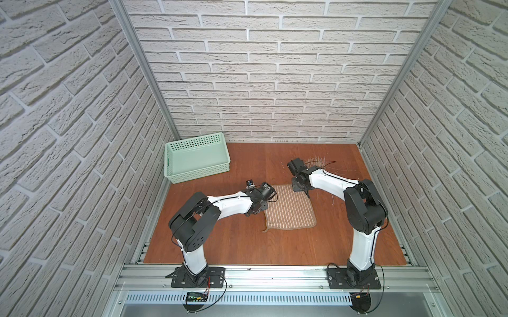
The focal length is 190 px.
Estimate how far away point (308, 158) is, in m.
1.157
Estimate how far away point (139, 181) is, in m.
0.865
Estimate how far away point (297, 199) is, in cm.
97.3
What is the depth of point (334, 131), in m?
1.205
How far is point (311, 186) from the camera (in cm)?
72.1
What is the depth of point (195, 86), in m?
0.975
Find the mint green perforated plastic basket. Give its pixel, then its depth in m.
(204, 155), 1.179 m
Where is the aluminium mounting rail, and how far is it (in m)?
(278, 282), 0.754 m
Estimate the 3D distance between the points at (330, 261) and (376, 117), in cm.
80.9
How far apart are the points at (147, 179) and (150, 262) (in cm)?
37.3
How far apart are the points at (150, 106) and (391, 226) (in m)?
1.318
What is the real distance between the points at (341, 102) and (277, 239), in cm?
78.8
